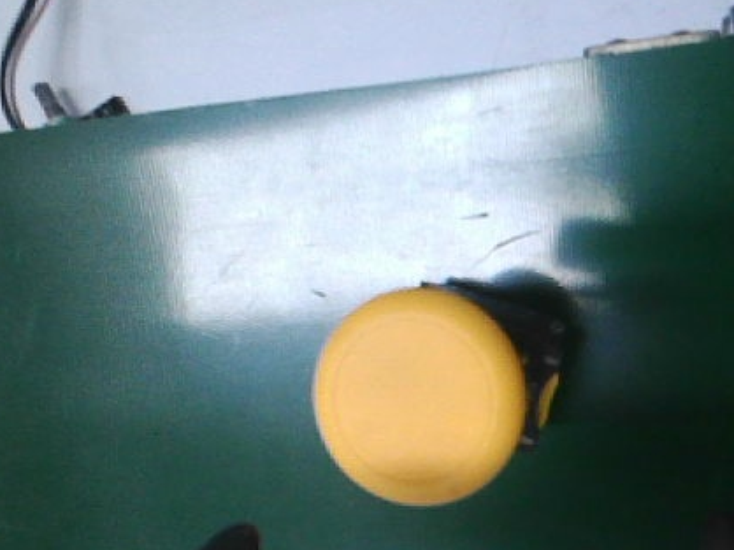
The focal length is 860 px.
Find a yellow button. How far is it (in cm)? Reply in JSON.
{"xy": [418, 375], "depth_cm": 15.6}
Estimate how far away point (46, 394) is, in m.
0.24
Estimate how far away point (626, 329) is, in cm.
21.4
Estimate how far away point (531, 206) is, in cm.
21.5
